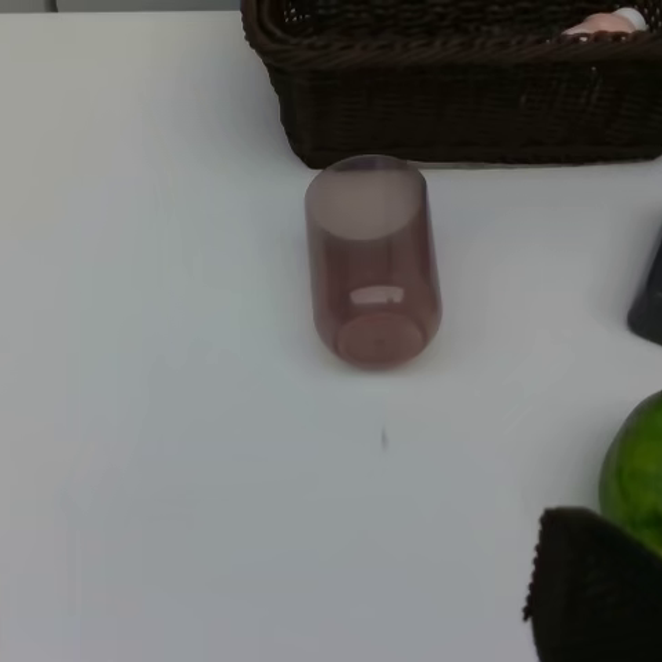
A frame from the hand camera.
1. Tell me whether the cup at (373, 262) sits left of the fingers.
No.
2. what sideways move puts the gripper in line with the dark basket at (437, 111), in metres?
Right by 0.109 m.
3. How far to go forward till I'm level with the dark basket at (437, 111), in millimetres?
372 mm.
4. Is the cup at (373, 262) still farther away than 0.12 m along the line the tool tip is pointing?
Yes.
